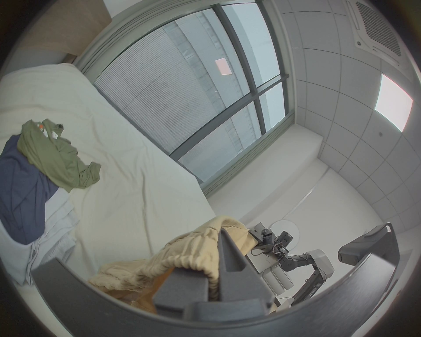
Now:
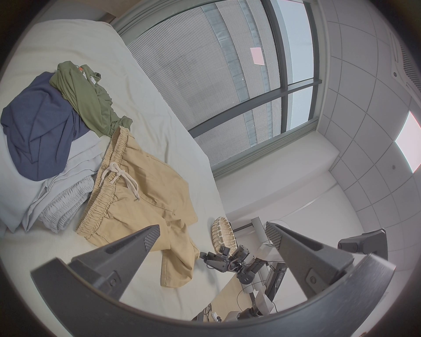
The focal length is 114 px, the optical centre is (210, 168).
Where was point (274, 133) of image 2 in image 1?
[257, 135]
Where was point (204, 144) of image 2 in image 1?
[190, 163]
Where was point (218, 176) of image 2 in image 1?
[210, 192]
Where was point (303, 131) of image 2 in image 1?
[283, 127]
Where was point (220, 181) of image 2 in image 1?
[214, 197]
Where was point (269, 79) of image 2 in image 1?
[240, 86]
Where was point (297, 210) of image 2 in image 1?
[298, 205]
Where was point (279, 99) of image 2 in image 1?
[252, 103]
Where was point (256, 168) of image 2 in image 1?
[247, 175]
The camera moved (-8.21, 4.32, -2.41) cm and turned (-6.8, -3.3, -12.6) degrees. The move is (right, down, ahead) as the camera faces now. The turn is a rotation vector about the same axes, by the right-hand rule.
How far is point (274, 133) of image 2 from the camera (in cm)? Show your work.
Same point in image 1: (257, 135)
Lens distortion: too large to triangulate
Estimated depth ~ 207.5 cm
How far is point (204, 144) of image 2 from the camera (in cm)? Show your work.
Same point in image 1: (190, 163)
Lens distortion: small
Without the rotation = (190, 163) rotated by (6.8, 3.3, 12.6) degrees = (199, 146)
Parallax in x = 199 - 204 = -5 px, too small to triangulate
Estimated depth ~ 184.0 cm
